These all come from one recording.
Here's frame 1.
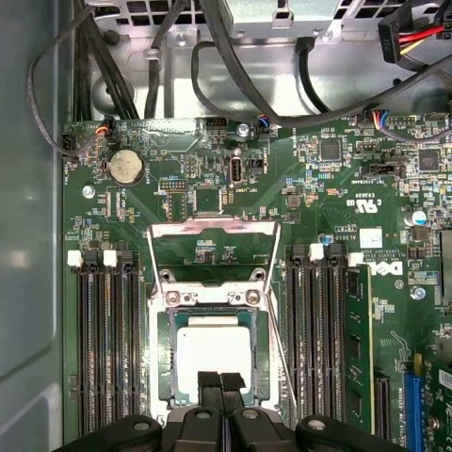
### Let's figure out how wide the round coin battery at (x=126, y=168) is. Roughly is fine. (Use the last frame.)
2 cm

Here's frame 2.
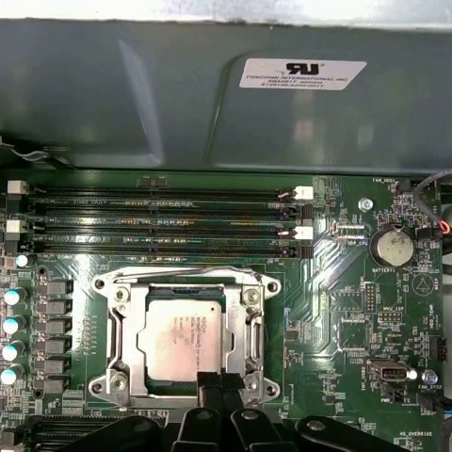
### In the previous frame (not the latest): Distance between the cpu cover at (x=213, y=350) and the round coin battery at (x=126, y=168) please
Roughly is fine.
12 cm

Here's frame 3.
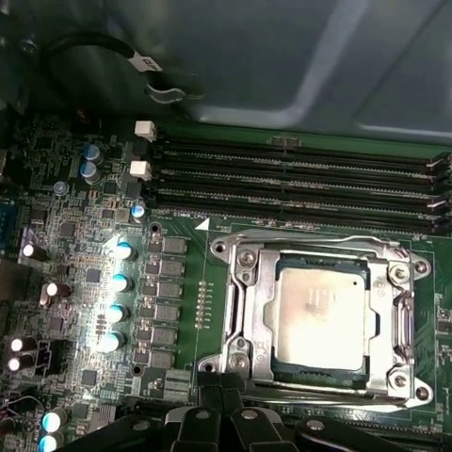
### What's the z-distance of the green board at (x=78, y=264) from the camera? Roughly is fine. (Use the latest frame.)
18 cm

